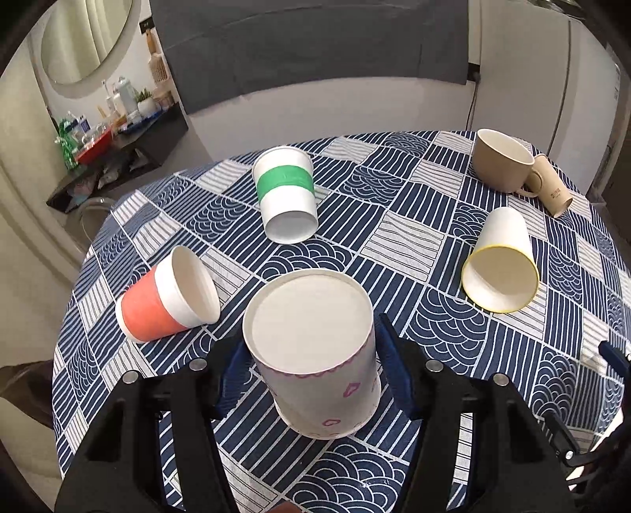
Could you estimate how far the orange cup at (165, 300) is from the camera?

15.9 centimetres

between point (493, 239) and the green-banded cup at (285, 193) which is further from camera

the green-banded cup at (285, 193)

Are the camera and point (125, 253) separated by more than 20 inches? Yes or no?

no

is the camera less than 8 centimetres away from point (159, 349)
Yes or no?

no

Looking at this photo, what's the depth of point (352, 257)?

23.6 centimetres

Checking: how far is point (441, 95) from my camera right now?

74.4 centimetres

